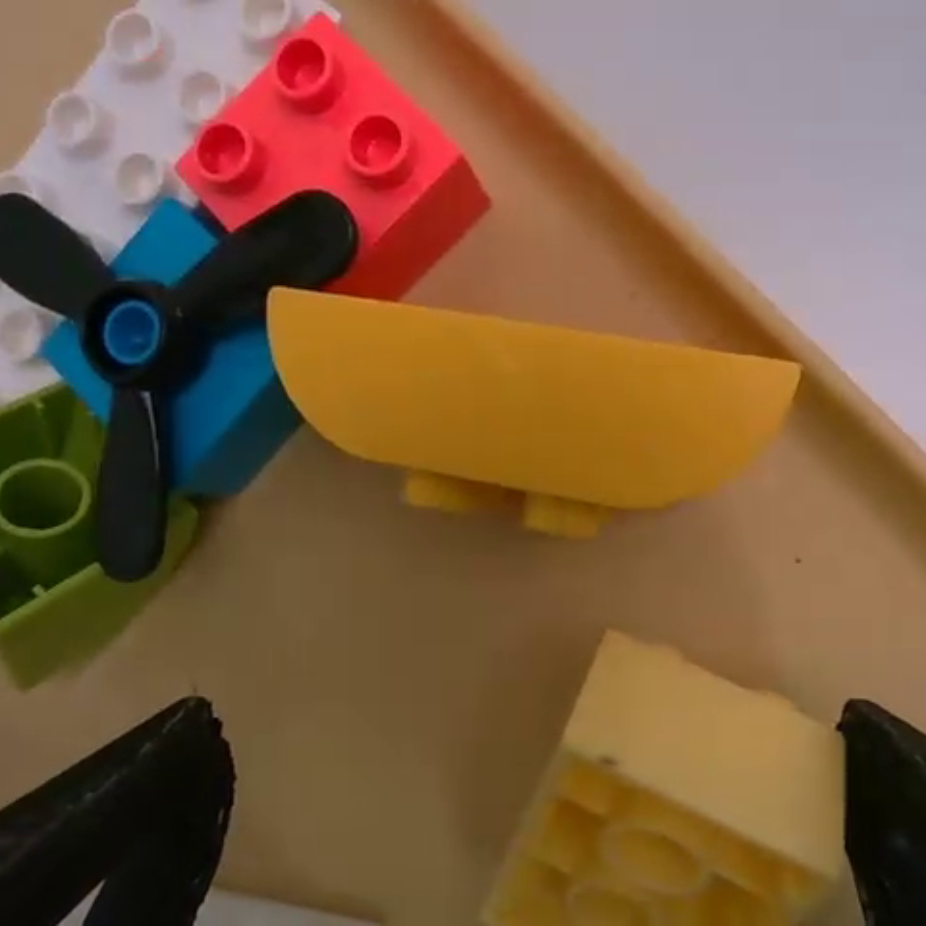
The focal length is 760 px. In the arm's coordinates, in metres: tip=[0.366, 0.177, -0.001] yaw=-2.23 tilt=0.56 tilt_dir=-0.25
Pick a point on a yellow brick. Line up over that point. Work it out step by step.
Yellow brick: pixel (685, 755)
Going straight down, the gripper lands at: (561, 696)
Gap right in the picture ≈ 0.020 m
Gap up in the picture ≈ 0.003 m
Picture right, in the arm's axes = (cos(yaw), sin(yaw)) = (cos(-2.23), sin(-2.23)) = (-0.612, -0.790)
Picture up, in the arm's axes = (-sin(yaw), cos(yaw)) = (0.790, -0.612)
Move = gap right × picture right + gap up × picture up = 0.020 × (-0.612, -0.790) + 0.003 × (0.790, -0.612) = (-0.010, -0.018) m
Goal = tip + move = (0.366, 0.177) + (-0.010, -0.018) = (0.356, 0.159) m
Length of the move = √((-0.010)² + (-0.018)²) = 0.021 m
Lined up before the move (within 0.02 m)? 0.021 ≥ 0.02, so no
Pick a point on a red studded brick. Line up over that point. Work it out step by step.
Red studded brick: pixel (350, 157)
Going straight down, the gripper lands at: (561, 696)
Gap right in the picture ≈ -0.022 m
Gap up in the picture ≈ 0.078 m
Picture right, in the arm's axes = (cos(yaw), sin(yaw)) = (cos(-2.23), sin(-2.23)) = (-0.612, -0.790)
Picture up, in the arm's axes = (-sin(yaw), cos(yaw)) = (0.790, -0.612)
Move = gap right × picture right + gap up × picture up = -0.022 × (-0.612, -0.790) + 0.078 × (0.790, -0.612) = (0.075, -0.030) m
Goal = tip + move = (0.366, 0.177) + (0.075, -0.030) = (0.441, 0.147) m
Length of the move = √(0.075² + (-0.030)²) = 0.081 m
Lined up before the move (within 0.02 m)? 0.081 ≥ 0.02, so no
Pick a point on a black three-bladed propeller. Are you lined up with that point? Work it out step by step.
Black three-bladed propeller: pixel (137, 386)
Going straight down, the gripper lands at: (561, 696)
Gap right in the picture ≈ -0.053 m
Gap up in the picture ≈ 0.047 m
Picture right, in the arm's axes = (cos(yaw), sin(yaw)) = (cos(-2.23), sin(-2.23)) = (-0.612, -0.790)
Picture up, in the arm's axes = (-sin(yaw), cos(yaw)) = (0.790, -0.612)
Move = gap right × picture right + gap up × picture up = -0.053 × (-0.612, -0.790) + 0.047 × (0.790, -0.612) = (0.070, 0.013) m
Goal = tip + move = (0.366, 0.177) + (0.070, 0.013) = (0.436, 0.190) m
Length of the move = √(0.070² + 0.013²) = 0.071 m
Lined up (within 0.02 m)? 0.071 ≥ 0.02, so no
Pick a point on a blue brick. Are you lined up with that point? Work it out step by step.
Blue brick: pixel (234, 413)
Going straight down, the gripper lands at: (561, 696)
Gap right in the picture ≈ -0.043 m
Gap up in the picture ≈ 0.044 m
Picture right, in the arm's axes = (cos(yaw), sin(yaw)) = (cos(-2.23), sin(-2.23)) = (-0.612, -0.790)
Picture up, in the arm's axes = (-sin(yaw), cos(yaw)) = (0.790, -0.612)
Move = gap right × picture right + gap up × picture up = -0.043 × (-0.612, -0.790) + 0.044 × (0.790, -0.612) = (0.061, 0.007) m
Goal = tip + move = (0.366, 0.177) + (0.061, 0.007) = (0.427, 0.184) m
Length of the move = √(0.061² + 0.007²) = 0.061 m
Lined up (within 0.02 m)? 0.061 ≥ 0.02, so no
